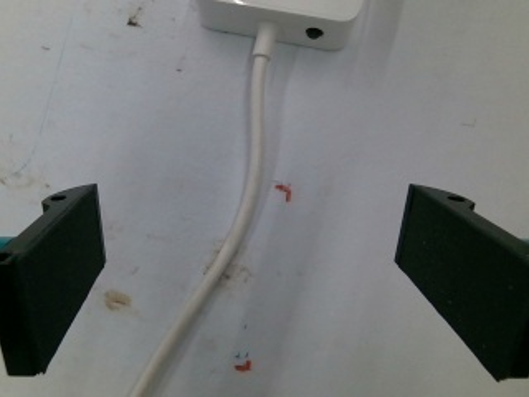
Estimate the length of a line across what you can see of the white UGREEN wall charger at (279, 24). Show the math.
Actual size ≈ 8.1 cm
Edge pixels: (204, 24), (352, 24)
Apparent size = 352 - 204 = 148 px
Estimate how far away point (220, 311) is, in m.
0.195
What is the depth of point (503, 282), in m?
0.070
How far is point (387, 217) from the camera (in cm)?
18.7
